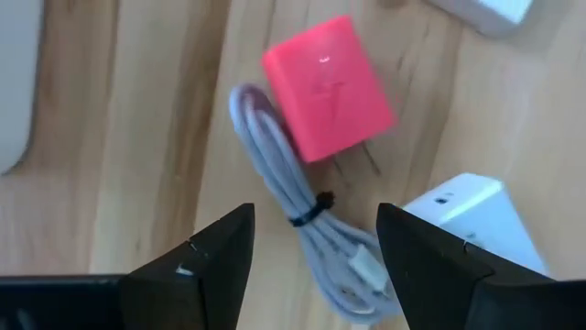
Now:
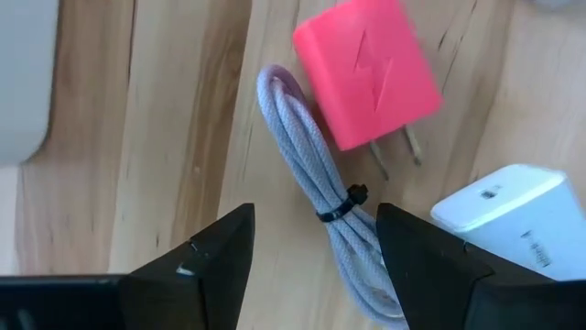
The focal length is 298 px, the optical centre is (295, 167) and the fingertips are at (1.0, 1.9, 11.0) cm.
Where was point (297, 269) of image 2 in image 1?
[271, 270]
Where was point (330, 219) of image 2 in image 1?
[300, 224]
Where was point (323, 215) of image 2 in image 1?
[293, 220]
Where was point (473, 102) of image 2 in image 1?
[429, 119]
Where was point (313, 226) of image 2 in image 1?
[284, 230]
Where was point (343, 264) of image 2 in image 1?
[314, 265]
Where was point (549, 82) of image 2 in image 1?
[495, 102]
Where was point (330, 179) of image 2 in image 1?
[300, 187]
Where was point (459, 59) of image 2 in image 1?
[415, 80]
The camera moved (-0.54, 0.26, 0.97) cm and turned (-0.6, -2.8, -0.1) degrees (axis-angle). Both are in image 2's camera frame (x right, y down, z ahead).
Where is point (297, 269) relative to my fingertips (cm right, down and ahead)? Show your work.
In image 1: (271, 270)
Lens distortion: small
Corrected for the turn = (271, 270) rotated by (0.6, 2.8, 0.1) degrees = (285, 266)
Parallax in x = 285 - 297 = -12 px
Pixels from centre = 285 - 295 = -10 px
Depth = (focal length * move right - pixels from centre * move ahead) / parallax = (298 * (-0.54) - (-10) * 0.97) / (-12) = (-160.92 - (-9.7)) / (-12) = -151.22 / (-12) = 12.6 cm
Right of the camera = (x - centre x) * depth / focal length = (297 - 295) * 12.6 / 298 = 0.1 cm
Down from the camera = (y - centre y) * depth / focal length = (269 - 167) * 12.6 / 298 = 4.3 cm
Offset = (right, down, depth) - fingertips = (0.1, 4.3, 12.6) - (1.0, 1.9, 11.0) = (-0.9, 2.4, 1.6) cm
Would closing now pinch that exact spot? no
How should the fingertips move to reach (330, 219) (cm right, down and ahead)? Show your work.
In image 1: (300, 224)
Lens distortion: small
Corrected for the turn = (300, 224) rotated by (0.6, 2.8, 0.1) degrees = (314, 221)
Parallax in x = 314 - 330 = -16 px
Pixels from centre = 314 - 295 = 19 px
Depth = (focal length * move right - pixels from centre * move ahead) / parallax = (298 * (-0.54) - 19 * 0.97) / (-16) = (-160.92 - 18.43) / (-16) = -179.35 / (-16) = 11.2 cm
Right of the camera = (x - centre x) * depth / focal length = (330 - 295) * 11.2 / 298 = 1.3 cm
Down from the camera = (y - centre y) * depth / focal length = (219 - 167) * 11.2 / 298 = 2.0 cm
Offset = (right, down, depth) - fingertips = (1.3, 2.0, 11.2) - (1.0, 1.9, 11.0) = (0.3, 0.1, 0.2) cm
Would closing now pinch that exact spot? yes
